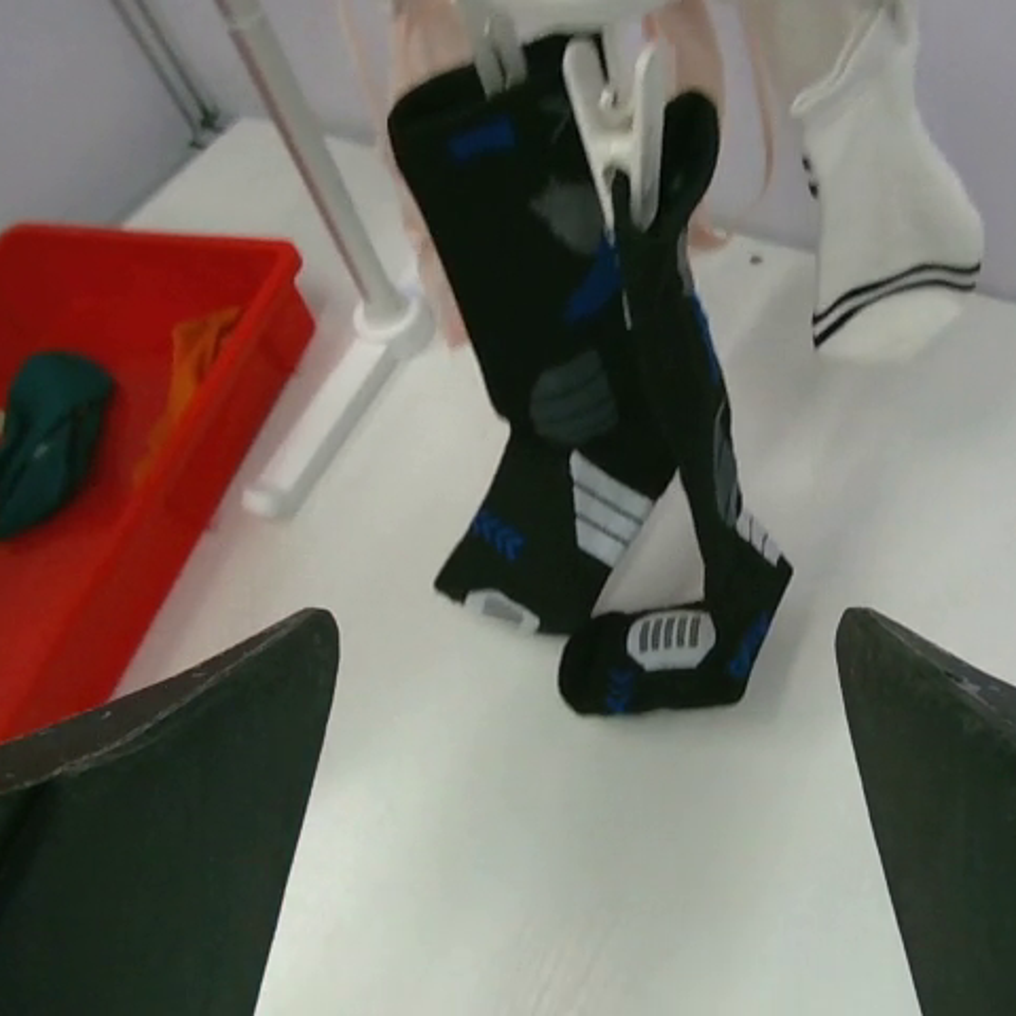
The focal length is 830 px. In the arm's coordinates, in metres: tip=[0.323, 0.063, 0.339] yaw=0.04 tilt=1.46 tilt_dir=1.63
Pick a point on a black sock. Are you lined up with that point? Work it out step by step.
Black sock: at (492, 168)
Spot straight below the gripper: (678, 908)
Error right in the picture: about -0.040 m
Error up in the picture: about 0.195 m
Picture right, in the arm's axes = (cos(yaw), sin(yaw)) = (cos(0.04), sin(0.04)) = (0.999, 0.040)
Picture up, in the arm's axes = (-sin(yaw), cos(yaw)) = (-0.040, 0.999)
Move = error right * picture right + error up * picture up = -0.040 * (0.999, 0.040) + 0.195 * (-0.040, 0.999) = (-0.048, 0.193) m
Goal = tip + move = (0.323, 0.063) + (-0.048, 0.193) = (0.275, 0.256) m
Length of the move = sqrt((-0.048)^2 + 0.193^2) = 0.199 m
Lined up (within 0.02 m)? 0.199 >= 0.02, so no
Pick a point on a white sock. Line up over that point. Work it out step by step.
White sock: at (900, 231)
Spot straight below the gripper: (678, 908)
Error right in the picture: about 0.102 m
Error up in the picture: about 0.185 m
Picture right, in the arm's axes = (cos(yaw), sin(yaw)) = (cos(0.04), sin(0.04)) = (0.999, 0.040)
Picture up, in the arm's axes = (-sin(yaw), cos(yaw)) = (-0.040, 0.999)
Move = error right * picture right + error up * picture up = 0.102 * (0.999, 0.040) + 0.185 * (-0.040, 0.999) = (0.094, 0.189) m
Goal = tip + move = (0.323, 0.063) + (0.094, 0.189) = (0.417, 0.252) m
Length of the move = sqrt(0.094^2 + 0.189^2) = 0.211 m
Lined up already (within 0.02 m)? 0.211 >= 0.02, so no
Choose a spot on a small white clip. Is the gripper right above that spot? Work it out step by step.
Small white clip: at (619, 115)
Spot straight below the gripper: (678, 908)
Error right in the picture: about 0.007 m (measured parallel to the ground, though from here the point appears left of the landing spot)
Error up in the picture: about 0.168 m
Picture right, in the arm's axes = (cos(yaw), sin(yaw)) = (cos(0.04), sin(0.04)) = (0.999, 0.040)
Picture up, in the arm's axes = (-sin(yaw), cos(yaw)) = (-0.040, 0.999)
Move = error right * picture right + error up * picture up = 0.007 * (0.999, 0.040) + 0.168 * (-0.040, 0.999) = (0.000, 0.168) m
Goal = tip + move = (0.323, 0.063) + (0.000, 0.168) = (0.323, 0.231) m
Length of the move = sqrt(0.000^2 + 0.168^2) = 0.168 m
Lined up (within 0.02 m)? 0.168 >= 0.02, so no
